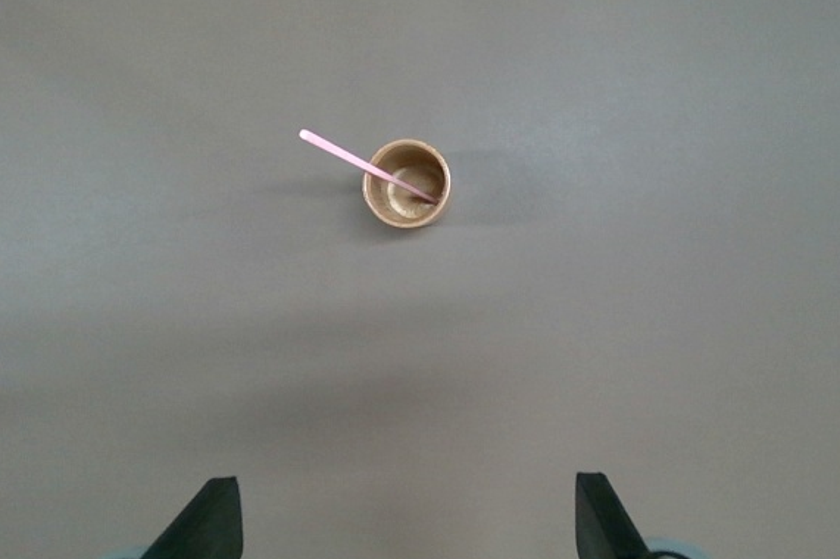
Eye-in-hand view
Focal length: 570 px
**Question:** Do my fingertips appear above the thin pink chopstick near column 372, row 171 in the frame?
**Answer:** No.

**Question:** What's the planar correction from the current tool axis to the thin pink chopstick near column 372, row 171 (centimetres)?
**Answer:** Shift 5.3 centimetres to the left and 11.5 centimetres up.

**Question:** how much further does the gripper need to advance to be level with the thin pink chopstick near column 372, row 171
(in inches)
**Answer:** 14.8 inches.

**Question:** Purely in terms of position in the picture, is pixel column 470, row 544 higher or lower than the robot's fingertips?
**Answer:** In the picture, pixel column 470, row 544 appears lower than the robot's fingertips.

